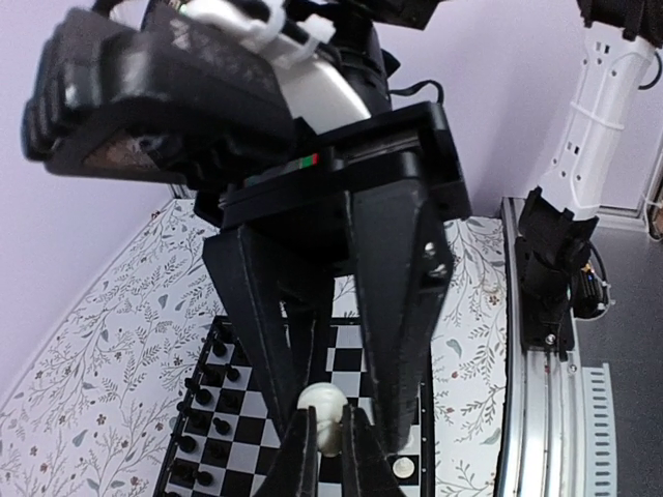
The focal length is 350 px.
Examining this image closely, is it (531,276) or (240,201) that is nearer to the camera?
(240,201)

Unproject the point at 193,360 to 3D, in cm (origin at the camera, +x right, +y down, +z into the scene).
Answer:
(-18.0, 15.6, 43.0)

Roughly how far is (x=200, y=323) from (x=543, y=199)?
47.1 centimetres

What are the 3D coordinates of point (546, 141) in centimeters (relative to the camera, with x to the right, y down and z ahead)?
(36.9, -17.3, 50.5)

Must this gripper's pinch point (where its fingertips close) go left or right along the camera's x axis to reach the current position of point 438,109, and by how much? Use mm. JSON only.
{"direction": "right", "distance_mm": 33}

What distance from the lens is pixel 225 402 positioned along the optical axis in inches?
13.97

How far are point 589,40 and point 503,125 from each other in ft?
0.943

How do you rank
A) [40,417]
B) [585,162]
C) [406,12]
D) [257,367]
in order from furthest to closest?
1. [40,417]
2. [585,162]
3. [406,12]
4. [257,367]

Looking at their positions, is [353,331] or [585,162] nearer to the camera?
[585,162]

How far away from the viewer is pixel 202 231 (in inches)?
25.75

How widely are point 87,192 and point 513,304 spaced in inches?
29.98

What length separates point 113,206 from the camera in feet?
2.137

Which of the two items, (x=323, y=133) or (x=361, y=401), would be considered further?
(x=361, y=401)

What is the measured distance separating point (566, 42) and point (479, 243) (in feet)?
1.147

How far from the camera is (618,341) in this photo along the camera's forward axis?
330 mm

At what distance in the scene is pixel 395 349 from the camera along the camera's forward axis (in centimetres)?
9.4

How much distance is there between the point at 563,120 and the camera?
0.471 metres

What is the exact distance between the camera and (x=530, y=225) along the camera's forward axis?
35.4 cm

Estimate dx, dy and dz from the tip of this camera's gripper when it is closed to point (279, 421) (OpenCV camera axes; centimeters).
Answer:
(-1.8, 1.0, 1.8)

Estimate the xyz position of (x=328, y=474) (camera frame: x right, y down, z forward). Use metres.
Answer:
(0.000, 0.219, 0.286)

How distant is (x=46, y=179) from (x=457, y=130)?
0.732 metres

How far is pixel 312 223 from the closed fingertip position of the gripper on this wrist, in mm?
65

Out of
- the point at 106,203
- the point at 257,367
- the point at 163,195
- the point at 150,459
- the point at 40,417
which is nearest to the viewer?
the point at 257,367

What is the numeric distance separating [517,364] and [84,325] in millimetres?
662

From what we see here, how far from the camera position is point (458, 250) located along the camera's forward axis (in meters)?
0.509

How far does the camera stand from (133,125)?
53 millimetres

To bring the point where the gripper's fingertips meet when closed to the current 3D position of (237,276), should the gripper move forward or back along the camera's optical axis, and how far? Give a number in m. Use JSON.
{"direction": "forward", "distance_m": 0.023}
